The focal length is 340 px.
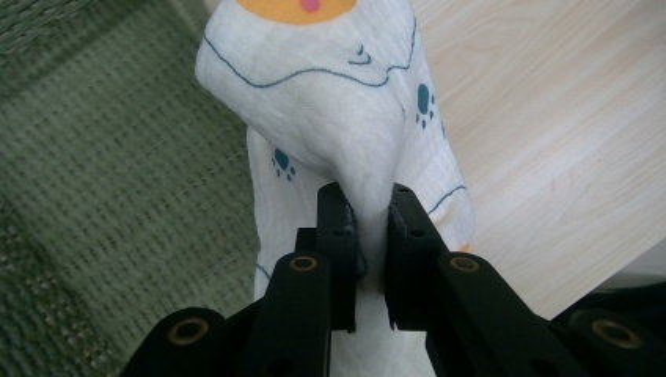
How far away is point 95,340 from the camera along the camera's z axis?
0.310 m

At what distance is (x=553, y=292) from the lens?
315 millimetres

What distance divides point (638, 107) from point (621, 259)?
0.457ft

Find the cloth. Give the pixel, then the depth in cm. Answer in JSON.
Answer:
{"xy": [338, 101], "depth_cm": 9.1}

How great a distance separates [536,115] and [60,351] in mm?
457

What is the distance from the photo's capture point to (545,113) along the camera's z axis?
1.003ft

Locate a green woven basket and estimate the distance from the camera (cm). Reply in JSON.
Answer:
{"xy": [102, 195], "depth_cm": 31.4}

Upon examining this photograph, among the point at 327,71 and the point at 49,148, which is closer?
the point at 327,71

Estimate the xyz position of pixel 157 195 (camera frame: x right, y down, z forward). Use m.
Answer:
(-0.161, 0.006, 0.312)

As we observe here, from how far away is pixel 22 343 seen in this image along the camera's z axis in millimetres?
261

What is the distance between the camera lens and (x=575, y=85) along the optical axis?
0.304m

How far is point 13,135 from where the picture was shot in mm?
313

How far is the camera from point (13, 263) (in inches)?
11.38

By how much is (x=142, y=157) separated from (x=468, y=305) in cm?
32.4

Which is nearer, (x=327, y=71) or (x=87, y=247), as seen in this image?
(x=327, y=71)

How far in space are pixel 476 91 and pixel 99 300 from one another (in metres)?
0.399

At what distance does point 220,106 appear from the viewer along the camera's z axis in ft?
1.009

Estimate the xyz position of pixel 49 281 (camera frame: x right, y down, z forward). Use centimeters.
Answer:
(-25.6, 8.4, 30.6)

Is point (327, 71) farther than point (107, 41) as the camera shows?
No
